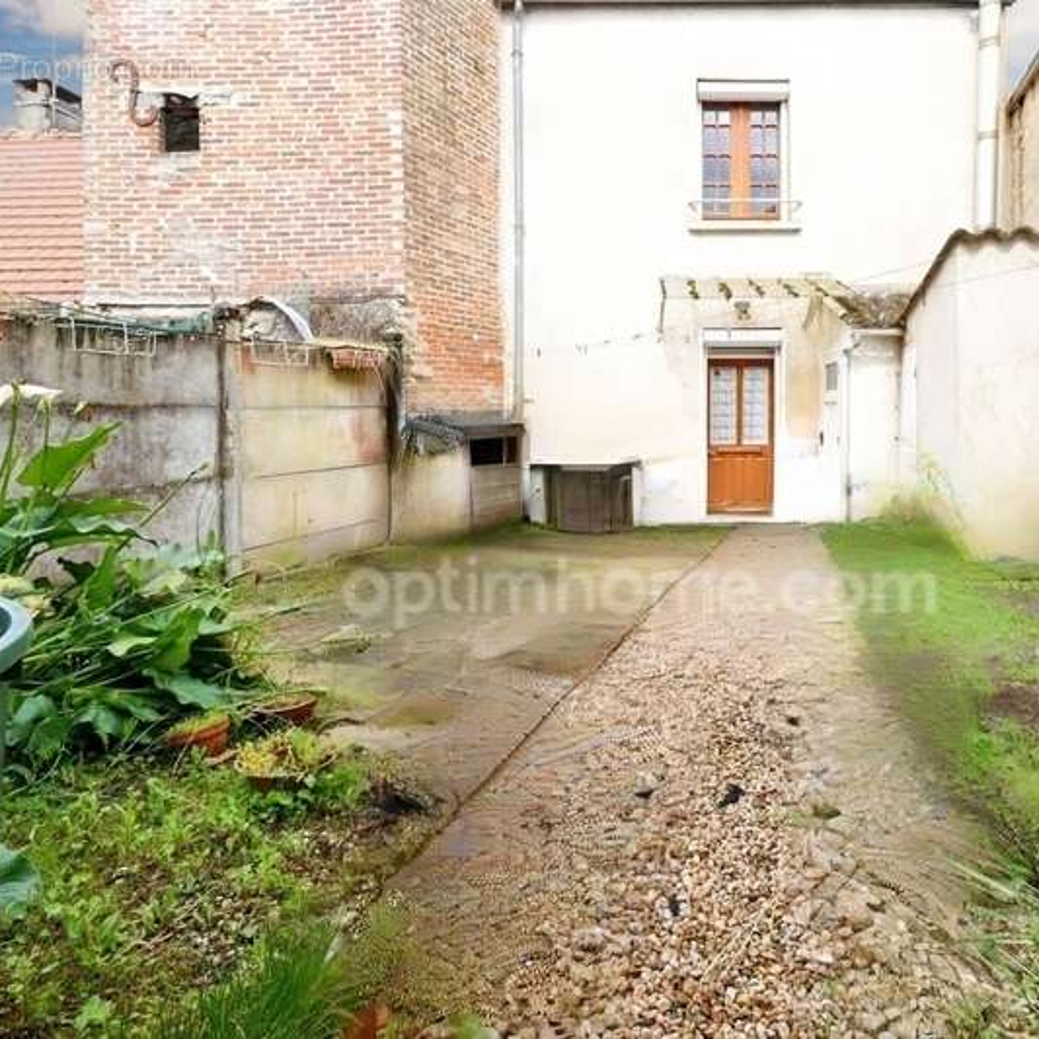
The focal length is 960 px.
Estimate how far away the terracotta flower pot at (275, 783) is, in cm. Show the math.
Opposite edges: (247, 783), (298, 784)
Actual span ≈ 16.3 cm
Span in the image = √((298 - 247)² + (784 - 783)²) = 51 px
Distance = focal length · actual span / span in the image = 960 · 16.3 / 51 = 306.8 cm
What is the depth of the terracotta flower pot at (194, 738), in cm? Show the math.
Opposite edges: (164, 736), (231, 736)
Actual span ≈ 23.4 cm
Span in the image = 231 - 164 = 67 px
Distance = focal length · actual span / span in the image = 960 · 23.4 / 67 = 335.3 cm
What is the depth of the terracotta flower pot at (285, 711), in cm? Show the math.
Opposite edges: (254, 708), (316, 708)
Actual span ≈ 24.5 cm
Span in the image = 316 - 254 = 62 px
Distance = focal length · actual span / span in the image = 960 · 24.5 / 62 = 379.4 cm
